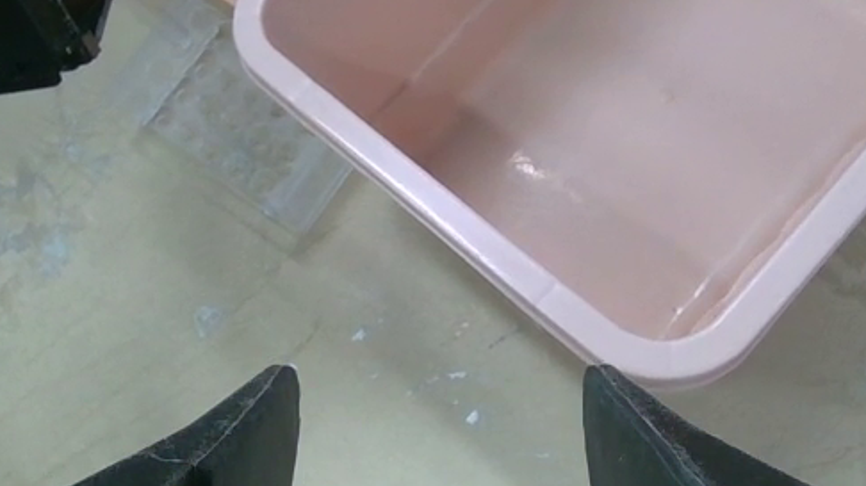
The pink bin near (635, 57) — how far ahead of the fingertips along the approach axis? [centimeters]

26.3

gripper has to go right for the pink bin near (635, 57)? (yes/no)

Yes.

